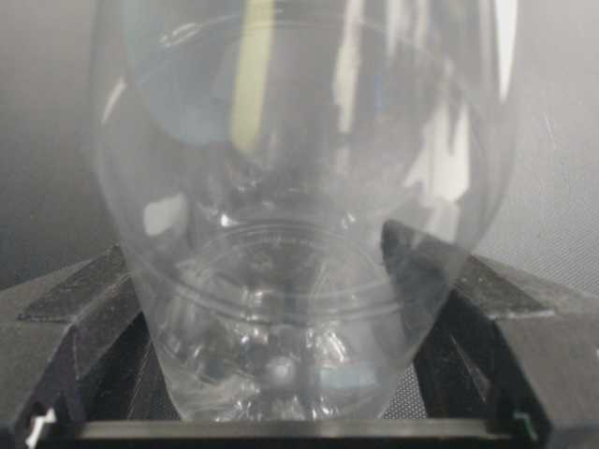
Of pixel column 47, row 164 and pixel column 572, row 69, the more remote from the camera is pixel column 572, row 69.
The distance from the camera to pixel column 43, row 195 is 7.8 inches.
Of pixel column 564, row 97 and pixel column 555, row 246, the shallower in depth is pixel column 555, row 246.
